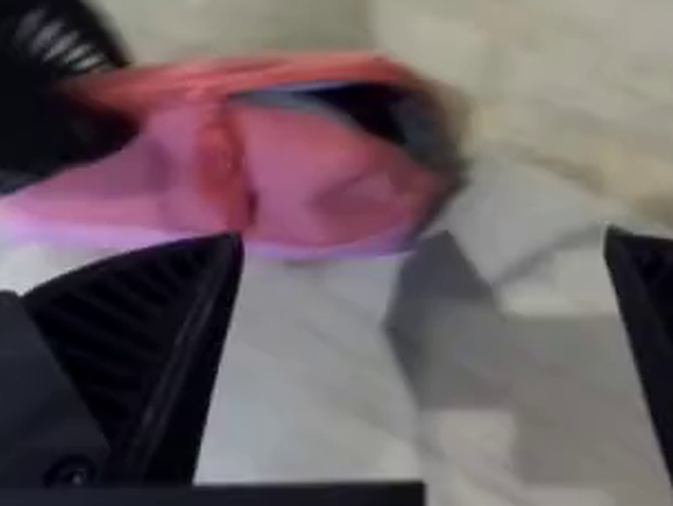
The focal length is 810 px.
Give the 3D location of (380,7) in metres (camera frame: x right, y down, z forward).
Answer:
(0.020, -0.114, 0.366)

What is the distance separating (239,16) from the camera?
388 millimetres

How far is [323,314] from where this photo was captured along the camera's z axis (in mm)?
376

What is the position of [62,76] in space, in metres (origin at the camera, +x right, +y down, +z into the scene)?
(-0.101, -0.066, 0.305)

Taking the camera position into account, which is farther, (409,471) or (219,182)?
(409,471)

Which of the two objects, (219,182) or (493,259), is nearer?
(219,182)

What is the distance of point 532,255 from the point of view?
0.34 m

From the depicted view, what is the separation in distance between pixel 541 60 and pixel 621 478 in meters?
0.18

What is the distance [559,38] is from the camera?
1.117 ft

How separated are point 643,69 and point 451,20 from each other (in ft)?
0.29

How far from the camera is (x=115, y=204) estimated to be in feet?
1.14

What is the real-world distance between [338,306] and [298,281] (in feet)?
0.07

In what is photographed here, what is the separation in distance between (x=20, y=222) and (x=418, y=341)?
0.18 metres

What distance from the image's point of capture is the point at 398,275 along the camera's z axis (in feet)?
1.20

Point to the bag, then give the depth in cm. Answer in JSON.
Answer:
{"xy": [270, 175], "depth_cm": 30.8}

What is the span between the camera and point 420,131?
0.33m

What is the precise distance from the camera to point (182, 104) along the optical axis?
30.4cm

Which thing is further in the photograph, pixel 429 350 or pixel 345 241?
pixel 429 350
